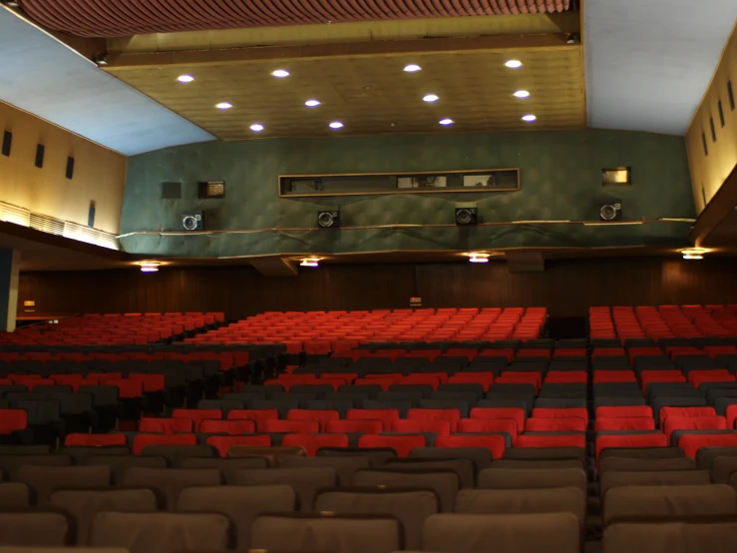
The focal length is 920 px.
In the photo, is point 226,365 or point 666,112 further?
point 666,112

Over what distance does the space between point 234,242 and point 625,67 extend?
1074 cm

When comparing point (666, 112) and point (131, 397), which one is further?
point (666, 112)

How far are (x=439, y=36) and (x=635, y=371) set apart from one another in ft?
22.7

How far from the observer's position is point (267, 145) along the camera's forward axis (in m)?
23.0

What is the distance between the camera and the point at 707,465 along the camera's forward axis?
18.2 feet

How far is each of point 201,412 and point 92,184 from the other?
581 inches

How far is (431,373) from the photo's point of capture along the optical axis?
456 inches

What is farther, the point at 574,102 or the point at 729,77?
the point at 574,102

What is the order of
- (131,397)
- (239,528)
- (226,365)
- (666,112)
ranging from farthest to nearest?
(666,112) > (226,365) > (131,397) > (239,528)

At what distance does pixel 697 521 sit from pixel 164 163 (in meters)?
21.5

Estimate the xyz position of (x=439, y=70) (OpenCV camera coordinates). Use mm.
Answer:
(1305, -3794, 16906)

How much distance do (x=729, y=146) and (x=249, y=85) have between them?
351 inches

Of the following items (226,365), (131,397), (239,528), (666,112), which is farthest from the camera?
(666,112)

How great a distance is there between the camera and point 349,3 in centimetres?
1296

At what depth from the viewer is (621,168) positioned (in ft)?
71.7

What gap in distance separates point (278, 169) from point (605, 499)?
19.4 meters

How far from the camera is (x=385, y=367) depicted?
41.1 ft

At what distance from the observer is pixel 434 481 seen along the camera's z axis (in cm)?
450

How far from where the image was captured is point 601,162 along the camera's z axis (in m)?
22.0

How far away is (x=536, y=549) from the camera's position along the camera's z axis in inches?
125

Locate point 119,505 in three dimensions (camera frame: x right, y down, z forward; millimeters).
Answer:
(-1106, 1015, 4070)

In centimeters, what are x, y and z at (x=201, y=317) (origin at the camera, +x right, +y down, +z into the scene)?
(-417, 104, 2295)
